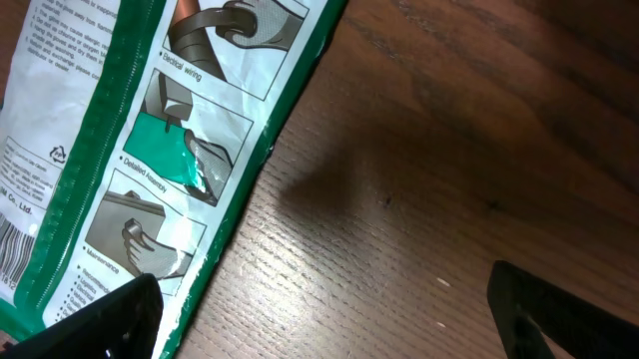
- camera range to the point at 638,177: 10.9cm
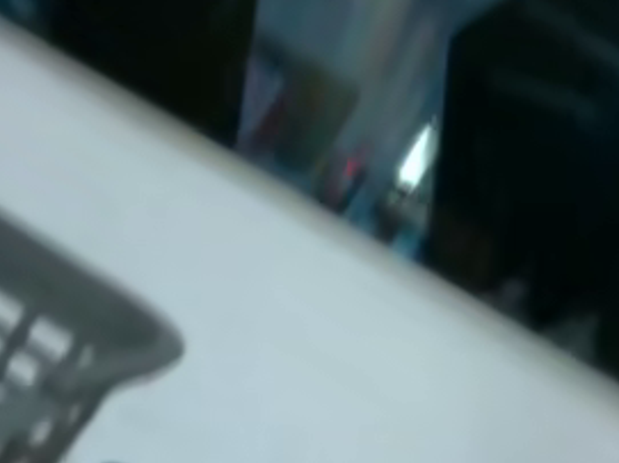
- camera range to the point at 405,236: 71.2cm
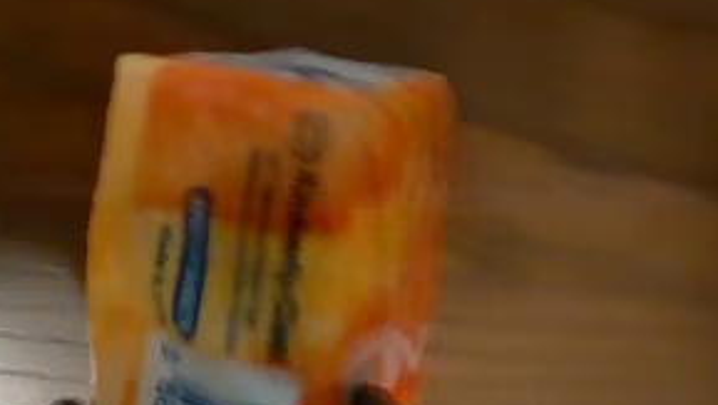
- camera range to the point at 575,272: 15.6cm
